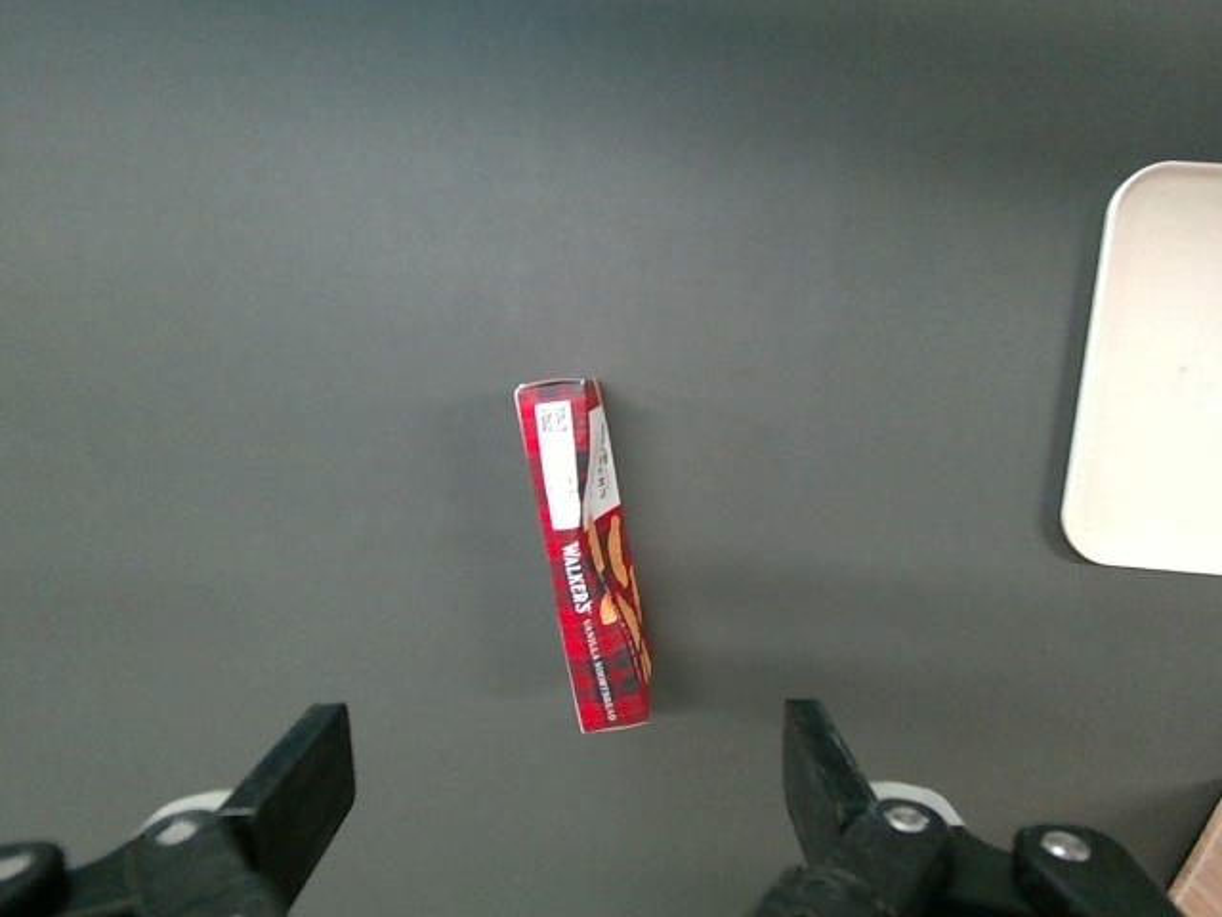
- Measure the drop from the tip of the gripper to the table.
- 0.355 m
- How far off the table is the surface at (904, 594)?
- 0.000 m
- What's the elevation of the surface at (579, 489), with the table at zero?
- 0.085 m
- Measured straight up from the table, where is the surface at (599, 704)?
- 0.081 m
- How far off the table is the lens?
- 0.511 m
